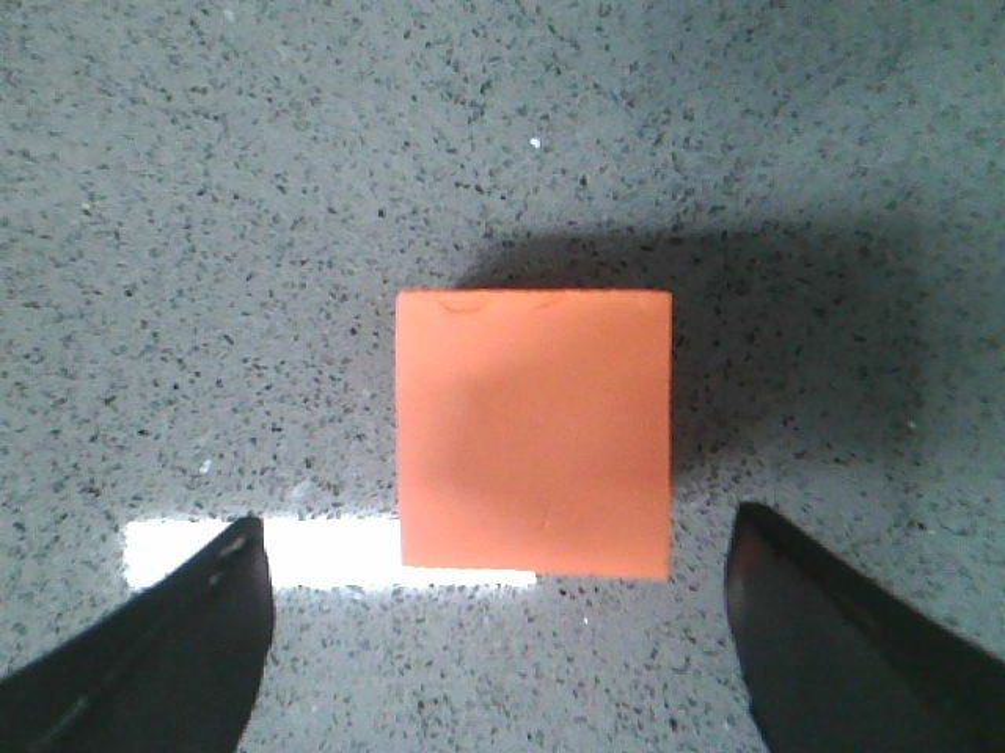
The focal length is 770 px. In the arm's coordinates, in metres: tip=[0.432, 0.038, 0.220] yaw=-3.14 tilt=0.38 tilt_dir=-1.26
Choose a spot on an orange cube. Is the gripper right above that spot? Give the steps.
Orange cube: pixel (536, 391)
Where the gripper would land: (543, 506)
Gap right in the picture ~ -0.001 m
Gap up in the picture ~ 0.025 m
Picture right, in the arm's axes = (cos(yaw), sin(yaw)) = (cos(-3.14), sin(-3.14)) = (-1.000, -0.002)
Picture up, in the arm's axes = (-sin(yaw), cos(yaw)) = (0.002, -1.000)
Move = gap right * picture right + gap up * picture up = -0.001 * (-1.000, -0.002) + 0.025 * (0.002, -1.000) = (0.001, -0.025) m
Target = tip + move = (0.432, 0.038) + (0.001, -0.025) = (0.433, 0.013) m
Length of the move = sqrt(0.001**2 + (-0.025)**2) = 0.025 m
Lined up (within 0.02 m)? 0.025 >= 0.02, so no
